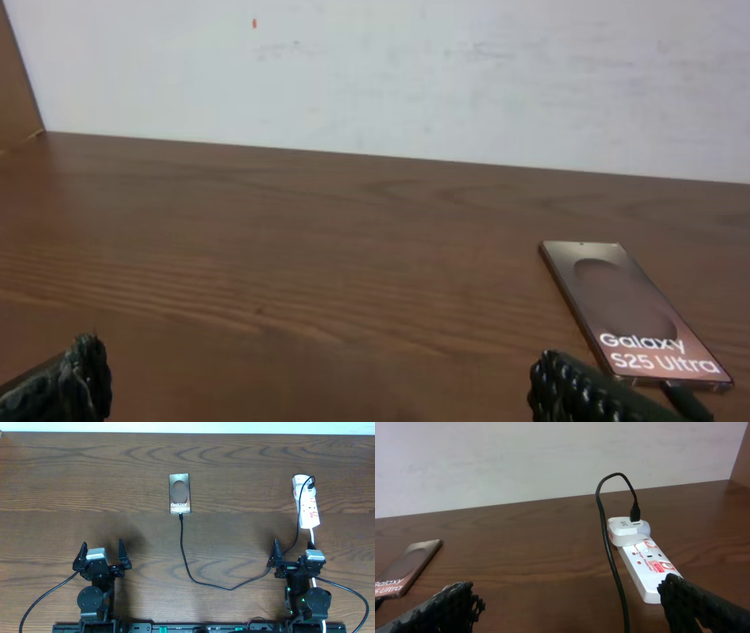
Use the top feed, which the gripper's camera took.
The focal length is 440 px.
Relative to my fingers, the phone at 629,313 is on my right.
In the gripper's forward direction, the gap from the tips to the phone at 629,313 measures 20.2cm.
